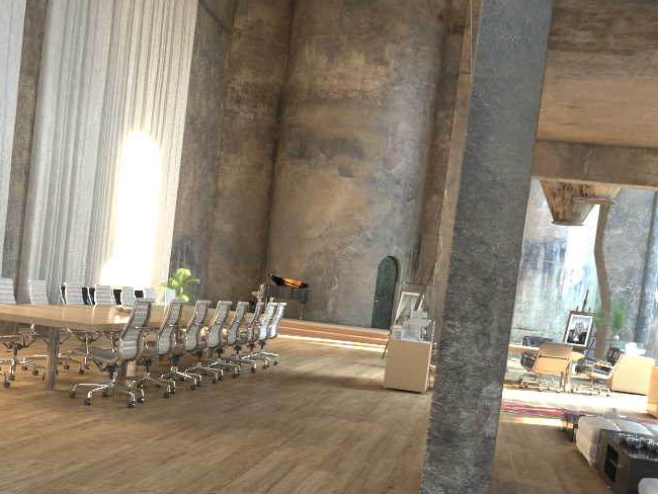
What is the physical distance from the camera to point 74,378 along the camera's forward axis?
9806 mm

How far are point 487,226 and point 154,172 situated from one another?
57.7 feet

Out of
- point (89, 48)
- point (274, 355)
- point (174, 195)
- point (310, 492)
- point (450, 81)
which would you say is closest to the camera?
point (310, 492)

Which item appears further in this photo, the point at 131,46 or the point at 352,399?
the point at 131,46

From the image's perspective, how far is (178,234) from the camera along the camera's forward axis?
25164mm

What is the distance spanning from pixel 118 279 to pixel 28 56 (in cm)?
596

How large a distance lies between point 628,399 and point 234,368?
783 cm

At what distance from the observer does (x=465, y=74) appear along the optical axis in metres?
20.6

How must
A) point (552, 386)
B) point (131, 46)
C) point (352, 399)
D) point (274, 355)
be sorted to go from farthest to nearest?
point (131, 46)
point (552, 386)
point (274, 355)
point (352, 399)

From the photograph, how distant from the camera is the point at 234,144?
2850cm

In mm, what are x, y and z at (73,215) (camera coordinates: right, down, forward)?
(-5186, -627, 18268)

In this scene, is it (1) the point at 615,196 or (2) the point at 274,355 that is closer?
(2) the point at 274,355

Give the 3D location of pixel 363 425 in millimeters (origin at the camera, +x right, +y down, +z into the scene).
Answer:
(348, 1774, 8712)

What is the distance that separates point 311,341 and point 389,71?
960 cm

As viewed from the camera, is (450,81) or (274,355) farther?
(450,81)

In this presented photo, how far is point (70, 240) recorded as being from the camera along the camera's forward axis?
712 inches

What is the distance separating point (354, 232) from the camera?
27313 millimetres

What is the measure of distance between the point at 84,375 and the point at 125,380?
1.57ft

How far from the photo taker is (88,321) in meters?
8.05

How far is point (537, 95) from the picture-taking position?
5759 mm

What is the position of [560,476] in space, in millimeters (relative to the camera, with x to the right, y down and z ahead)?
(1900, 1875, 7130)

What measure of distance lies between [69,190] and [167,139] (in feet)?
18.2

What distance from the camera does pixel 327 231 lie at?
89.9 ft
